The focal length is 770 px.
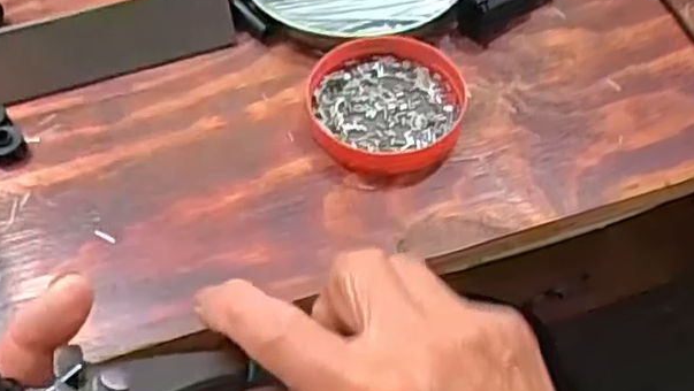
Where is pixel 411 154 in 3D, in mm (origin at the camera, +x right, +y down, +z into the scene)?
(32, -20, 385)

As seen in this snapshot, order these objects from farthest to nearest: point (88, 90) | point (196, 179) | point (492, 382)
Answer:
point (88, 90)
point (196, 179)
point (492, 382)

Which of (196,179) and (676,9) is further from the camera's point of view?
(676,9)

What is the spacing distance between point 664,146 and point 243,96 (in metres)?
0.221

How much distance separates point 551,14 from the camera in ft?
1.489

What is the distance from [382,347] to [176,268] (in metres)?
0.149

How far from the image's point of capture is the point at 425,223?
1.197ft

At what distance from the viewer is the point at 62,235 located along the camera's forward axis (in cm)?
36.1

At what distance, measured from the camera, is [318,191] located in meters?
0.376

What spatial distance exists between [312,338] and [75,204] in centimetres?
18.8

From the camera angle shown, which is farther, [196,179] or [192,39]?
[192,39]

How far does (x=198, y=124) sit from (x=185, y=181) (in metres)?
0.038

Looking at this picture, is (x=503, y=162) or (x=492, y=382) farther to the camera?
(x=503, y=162)

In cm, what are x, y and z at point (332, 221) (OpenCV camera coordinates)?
(-0.7, 1.2, 36.4)

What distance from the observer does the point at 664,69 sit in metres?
0.427

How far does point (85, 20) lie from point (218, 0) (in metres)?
0.079

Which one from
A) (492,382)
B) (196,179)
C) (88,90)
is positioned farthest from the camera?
(88,90)

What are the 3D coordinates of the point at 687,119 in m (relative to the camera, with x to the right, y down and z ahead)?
(0.179, -0.040, 0.406)

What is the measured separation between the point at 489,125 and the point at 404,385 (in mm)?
214

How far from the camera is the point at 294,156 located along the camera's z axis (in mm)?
390

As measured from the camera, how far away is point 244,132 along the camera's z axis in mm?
400

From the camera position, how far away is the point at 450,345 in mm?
232

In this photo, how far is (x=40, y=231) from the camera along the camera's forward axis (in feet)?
1.186
